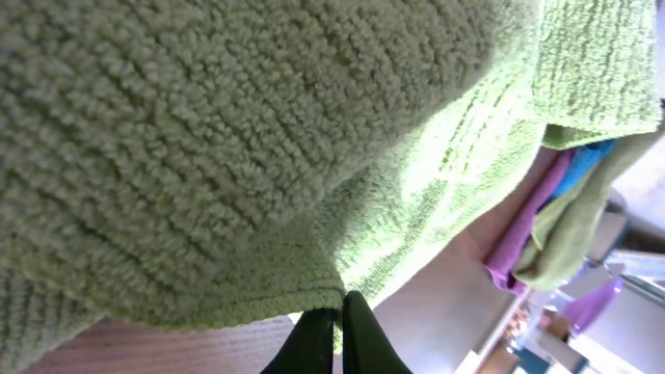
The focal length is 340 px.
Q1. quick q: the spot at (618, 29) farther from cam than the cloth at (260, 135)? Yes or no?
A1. Yes

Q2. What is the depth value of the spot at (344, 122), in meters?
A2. 0.079 m, roughly.

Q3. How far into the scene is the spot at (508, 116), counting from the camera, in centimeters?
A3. I'd say 13.4 cm.

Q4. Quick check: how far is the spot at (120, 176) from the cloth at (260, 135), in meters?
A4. The distance is about 0.027 m.

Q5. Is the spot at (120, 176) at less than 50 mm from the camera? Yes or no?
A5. No

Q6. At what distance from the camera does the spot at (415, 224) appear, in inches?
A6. 5.9 in from the camera.

